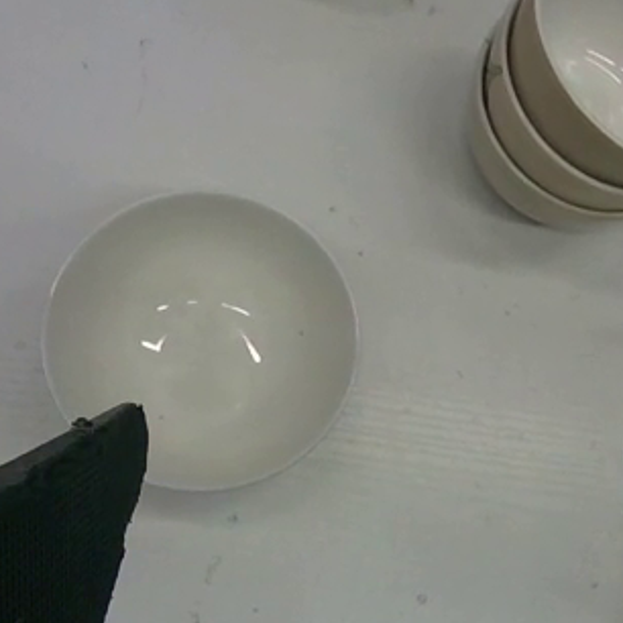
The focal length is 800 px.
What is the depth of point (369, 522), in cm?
35.8
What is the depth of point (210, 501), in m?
0.343
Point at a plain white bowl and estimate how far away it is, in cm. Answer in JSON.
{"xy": [200, 338], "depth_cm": 35.8}
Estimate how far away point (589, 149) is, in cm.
31.6
